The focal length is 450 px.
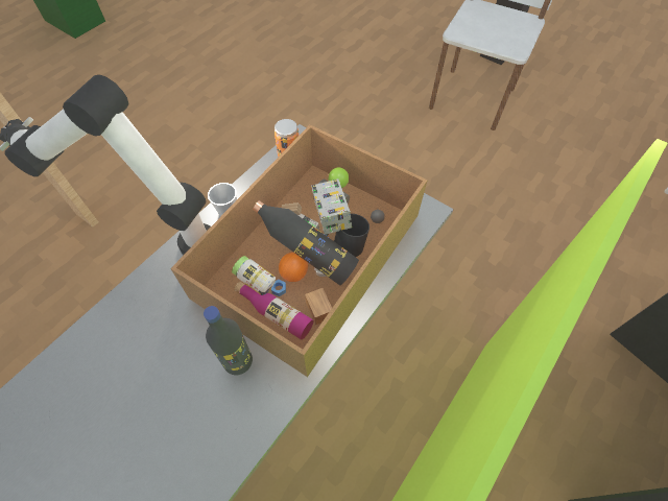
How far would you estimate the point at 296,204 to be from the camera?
1340mm

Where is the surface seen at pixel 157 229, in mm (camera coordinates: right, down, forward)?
(-872, -105, 2236)

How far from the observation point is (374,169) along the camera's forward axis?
1347 millimetres

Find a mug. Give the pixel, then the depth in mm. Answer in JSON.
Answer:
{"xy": [354, 241], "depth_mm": 1250}

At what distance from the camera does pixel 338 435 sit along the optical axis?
1.737 m

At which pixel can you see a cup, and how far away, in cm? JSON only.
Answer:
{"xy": [222, 196], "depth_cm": 140.3}

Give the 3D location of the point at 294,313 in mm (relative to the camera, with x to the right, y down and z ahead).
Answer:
(-101, 163, 1170)

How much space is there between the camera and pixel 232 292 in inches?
49.81

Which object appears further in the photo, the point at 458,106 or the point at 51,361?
the point at 458,106

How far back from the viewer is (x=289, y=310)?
1.174 meters

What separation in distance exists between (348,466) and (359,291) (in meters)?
0.846

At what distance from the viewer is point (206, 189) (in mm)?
2368

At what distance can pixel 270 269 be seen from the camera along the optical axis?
1.304 meters

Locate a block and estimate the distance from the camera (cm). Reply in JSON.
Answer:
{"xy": [317, 305], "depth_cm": 119.2}

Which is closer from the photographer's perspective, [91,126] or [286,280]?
[91,126]

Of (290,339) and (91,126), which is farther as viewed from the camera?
(290,339)

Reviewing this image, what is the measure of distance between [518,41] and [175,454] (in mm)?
2354

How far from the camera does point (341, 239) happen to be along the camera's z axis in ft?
4.138

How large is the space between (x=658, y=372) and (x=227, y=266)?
1777 millimetres

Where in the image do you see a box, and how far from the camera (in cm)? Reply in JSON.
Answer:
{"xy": [332, 207], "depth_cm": 119.2}

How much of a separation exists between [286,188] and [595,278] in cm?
92.9
